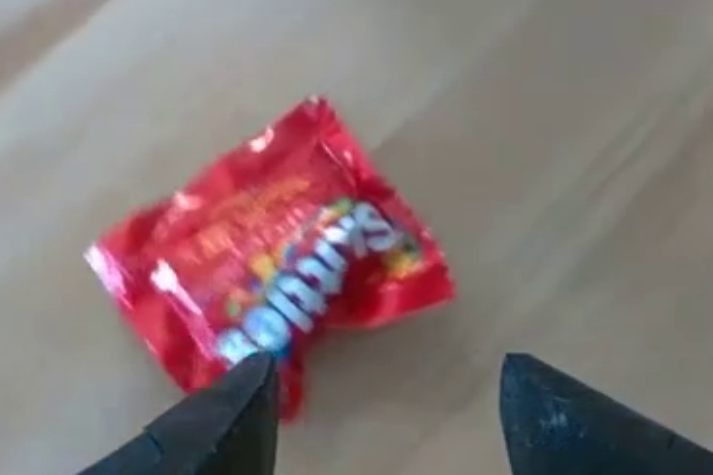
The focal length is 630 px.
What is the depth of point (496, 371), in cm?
17.7
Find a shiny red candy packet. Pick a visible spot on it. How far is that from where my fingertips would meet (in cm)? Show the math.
Where the fingertips would meet: at (397, 386), depth ≈ 11.0 cm
Shiny red candy packet: at (272, 272), depth ≈ 15.8 cm
Forward = object depth − fingertip depth = 15.8 − 11.0 = 4.8 cm
Right of the fingertips ≈ -2.7 cm
Down from the fingertips ≈ -2.0 cm
Total distance = √(forward² + right² + down²) = √(4.8² + (-2.7)² + (-2.0)²) = 5.9 cm
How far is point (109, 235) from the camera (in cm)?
17.4
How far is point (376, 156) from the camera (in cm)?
18.5
